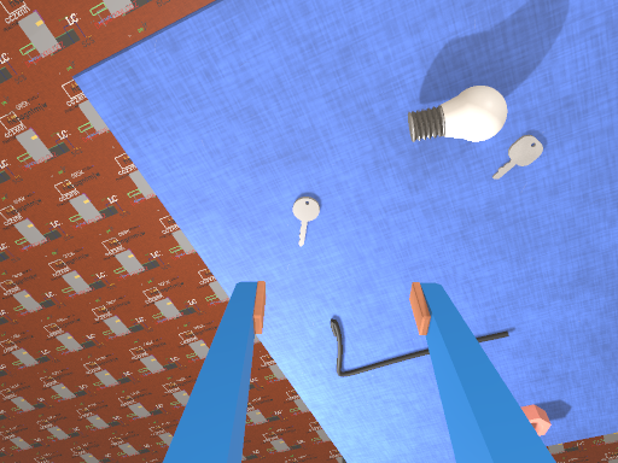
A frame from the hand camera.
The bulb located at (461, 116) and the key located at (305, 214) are 6.7 in apart.
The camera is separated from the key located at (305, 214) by 17.8 in.
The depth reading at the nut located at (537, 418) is 23.2 in.
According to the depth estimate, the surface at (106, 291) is 60.7 in from the camera.
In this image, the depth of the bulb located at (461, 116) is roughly 14.1 in.
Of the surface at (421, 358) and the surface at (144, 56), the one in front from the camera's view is the surface at (144, 56).
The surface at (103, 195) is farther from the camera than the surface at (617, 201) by 35.5 in.
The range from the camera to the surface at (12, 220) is 55.0 in.
